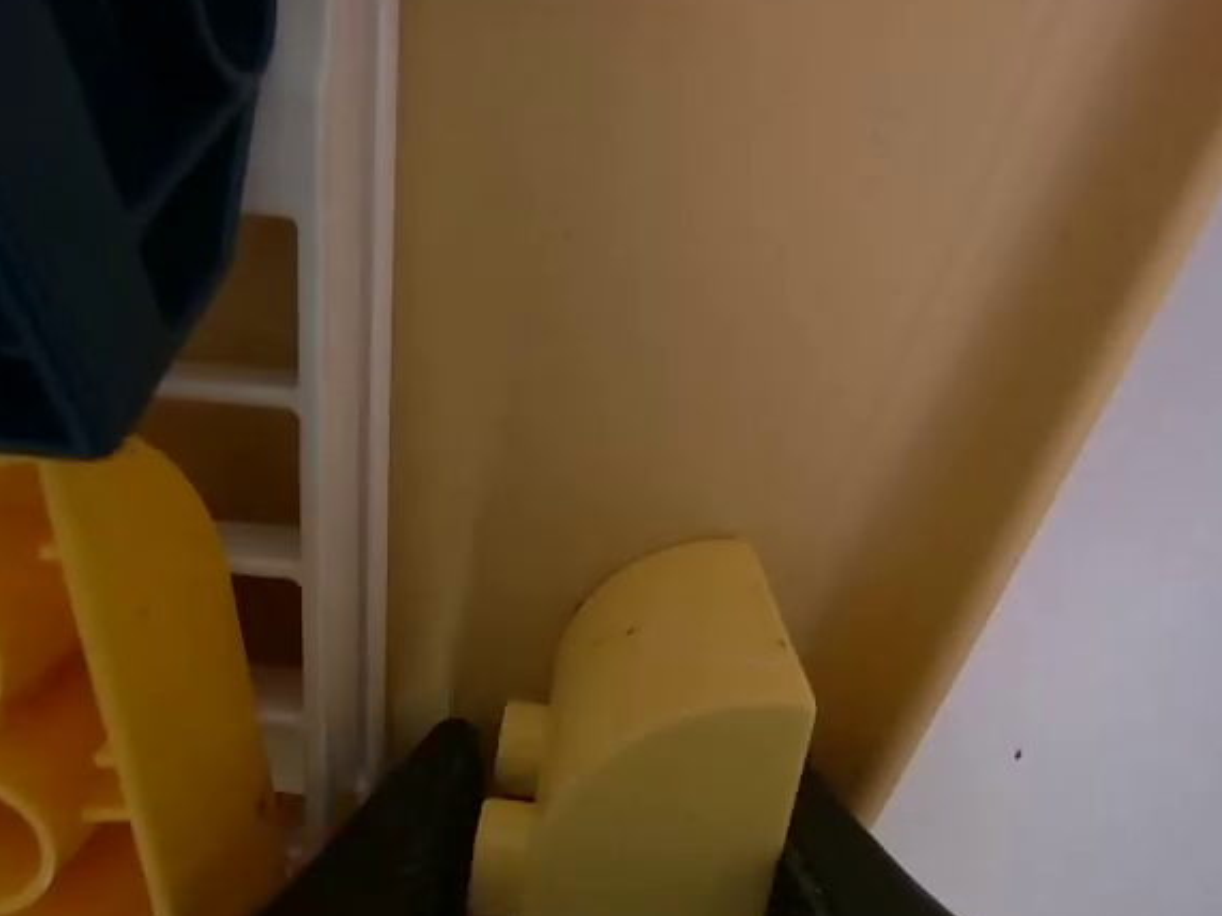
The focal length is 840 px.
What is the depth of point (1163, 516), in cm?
9.0
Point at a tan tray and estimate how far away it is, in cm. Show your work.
Position in the image: (683, 193)
Opposite edges: (395, 367), (1114, 381)
Span in the image = √((1114 - 395)² + (381 - 367)²) = 719 px
True span ≈ 7.2 cm
Distance from the camera = focal length × true span / span in the image = 840 × 7.2 / 719 = 8.4 cm
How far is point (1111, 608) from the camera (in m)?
0.094
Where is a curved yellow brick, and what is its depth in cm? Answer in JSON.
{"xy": [683, 750], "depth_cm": 6.4}
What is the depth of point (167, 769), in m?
0.060
